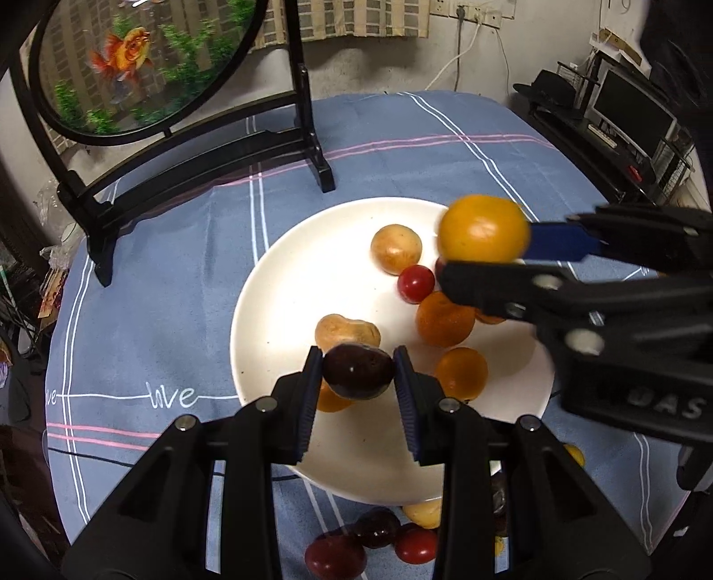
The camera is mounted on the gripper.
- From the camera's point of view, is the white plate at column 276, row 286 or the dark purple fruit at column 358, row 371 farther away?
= white plate
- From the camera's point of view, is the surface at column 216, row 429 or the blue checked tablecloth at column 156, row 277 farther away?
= blue checked tablecloth at column 156, row 277
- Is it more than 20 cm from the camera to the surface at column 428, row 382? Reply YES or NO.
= NO
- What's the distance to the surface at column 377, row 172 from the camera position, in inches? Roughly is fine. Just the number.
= 13
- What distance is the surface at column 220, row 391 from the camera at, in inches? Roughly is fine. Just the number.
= 8
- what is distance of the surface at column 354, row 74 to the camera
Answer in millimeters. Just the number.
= 771
